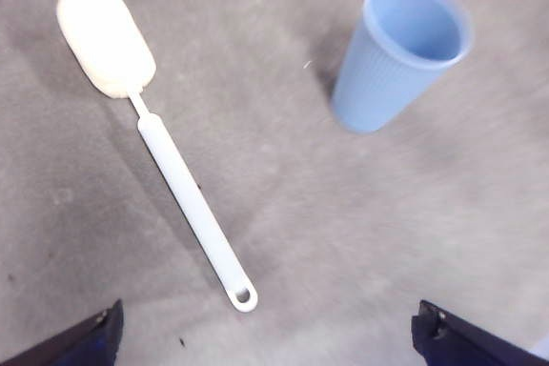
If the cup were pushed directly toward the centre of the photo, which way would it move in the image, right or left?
left
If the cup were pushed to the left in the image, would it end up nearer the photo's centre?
yes
